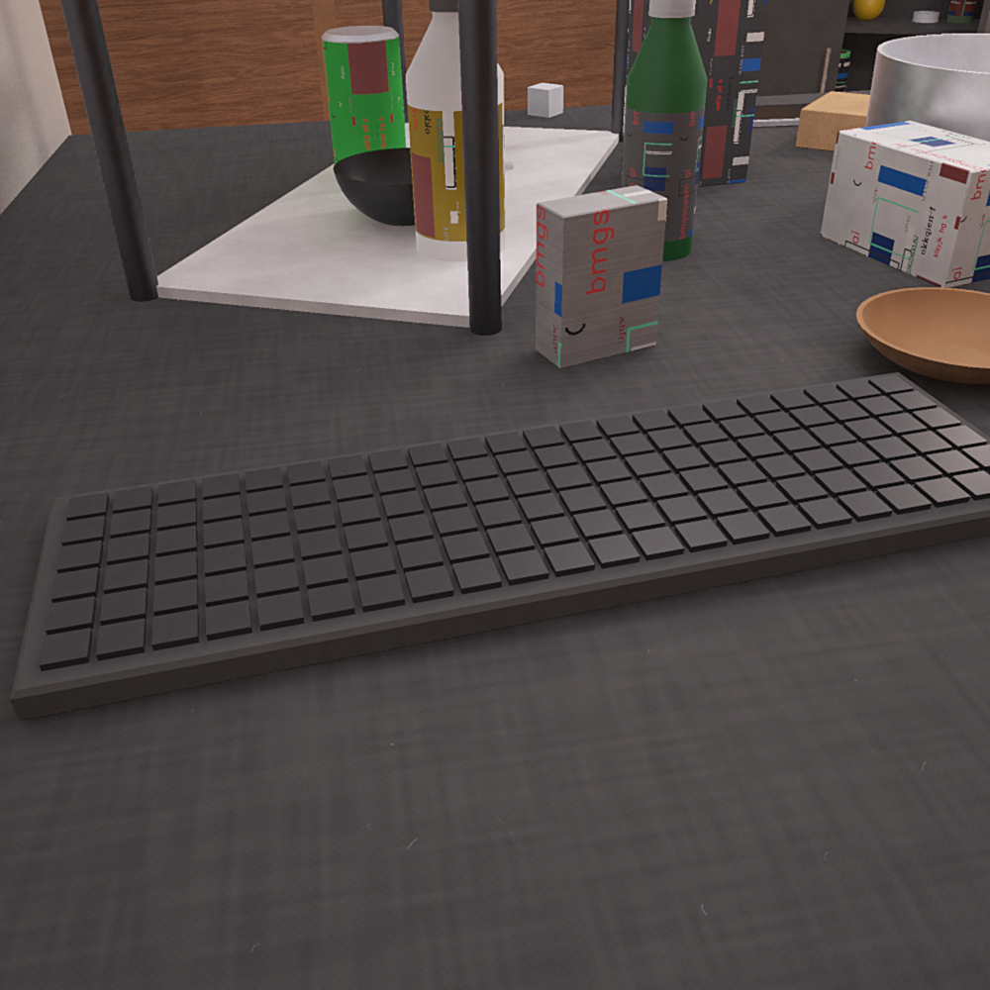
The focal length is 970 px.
**Guess how far the point at 605,202 is from the lens. (Unit: cm) Just the number.**
53.8

**From the can at 363,89, how far is the bottle at 666,120? (Unit: cm) Just the number.**
29.5

**Does the can at 363,89 or the bottle at 666,120 sit farther from the camera?**
can

